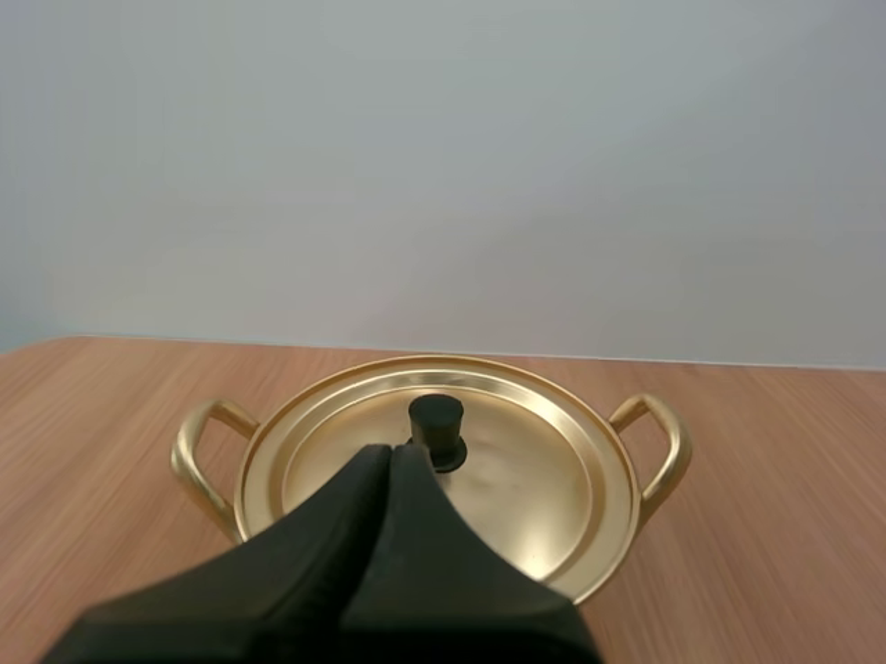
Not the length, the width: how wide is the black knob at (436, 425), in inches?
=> 0.8 in
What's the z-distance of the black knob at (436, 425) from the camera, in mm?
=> 213 mm
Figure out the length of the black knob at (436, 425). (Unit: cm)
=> 3.2 cm
